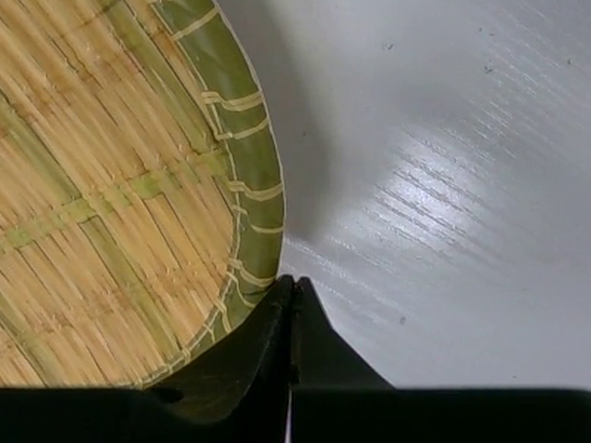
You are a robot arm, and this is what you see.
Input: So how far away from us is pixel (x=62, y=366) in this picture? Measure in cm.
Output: About 18 cm.
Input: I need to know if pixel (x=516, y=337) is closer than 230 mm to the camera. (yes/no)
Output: Yes.
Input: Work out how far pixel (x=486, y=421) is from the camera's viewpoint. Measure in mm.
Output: About 33 mm.
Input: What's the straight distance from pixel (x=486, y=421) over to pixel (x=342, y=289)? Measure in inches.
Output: About 5 in.
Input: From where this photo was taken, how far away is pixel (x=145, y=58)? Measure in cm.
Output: About 12 cm.
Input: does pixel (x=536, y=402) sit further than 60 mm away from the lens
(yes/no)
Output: No.
